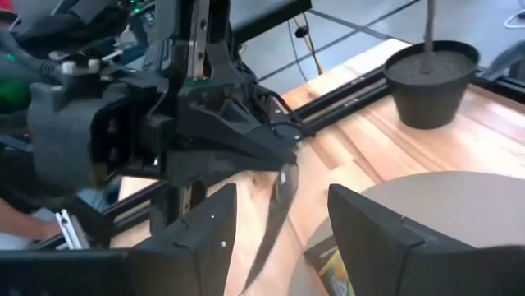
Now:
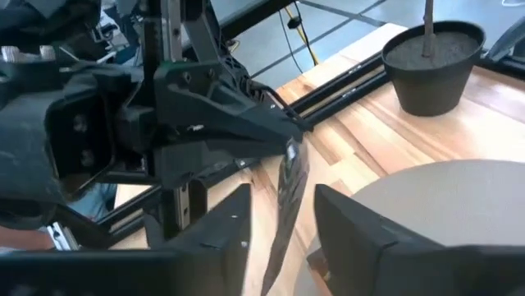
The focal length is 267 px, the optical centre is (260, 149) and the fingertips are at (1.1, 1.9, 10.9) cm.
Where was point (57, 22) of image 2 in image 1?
[94, 28]
